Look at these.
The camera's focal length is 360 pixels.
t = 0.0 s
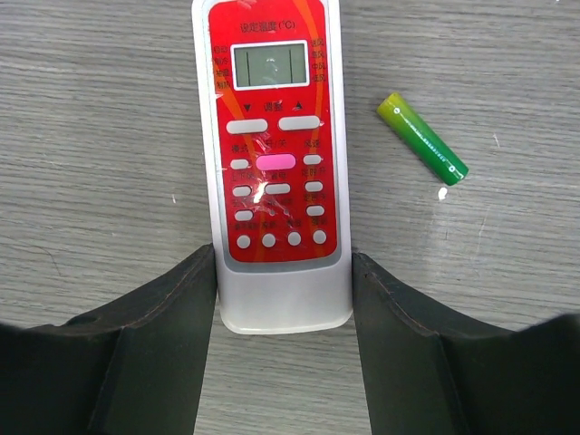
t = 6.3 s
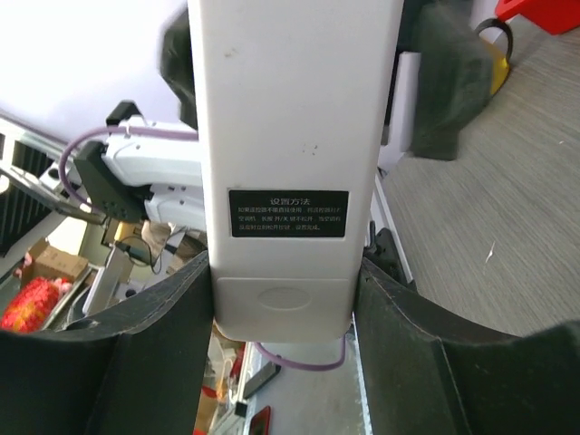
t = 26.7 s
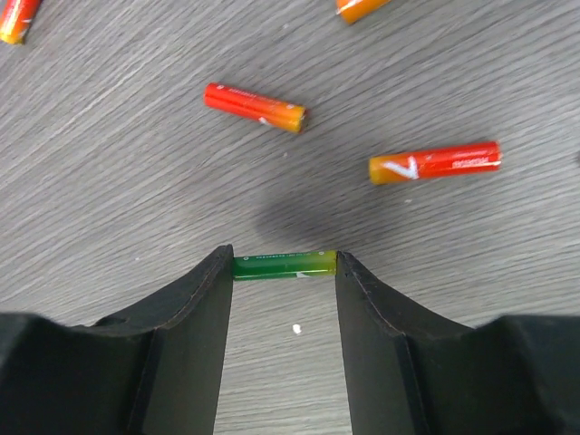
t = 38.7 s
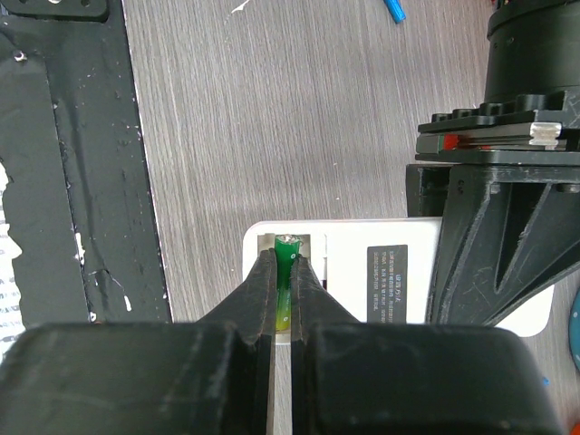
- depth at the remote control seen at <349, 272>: 5.6 inches.
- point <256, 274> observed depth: 4.4 inches.
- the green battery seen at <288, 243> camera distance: 5.3 inches.
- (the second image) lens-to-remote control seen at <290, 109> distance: 3.8 inches.
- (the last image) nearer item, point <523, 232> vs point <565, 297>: Point <523, 232>.
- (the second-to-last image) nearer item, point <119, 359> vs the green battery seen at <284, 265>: Point <119, 359>.
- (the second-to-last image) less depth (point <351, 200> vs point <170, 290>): Point <170, 290>.
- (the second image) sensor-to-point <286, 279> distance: 4.8 inches.
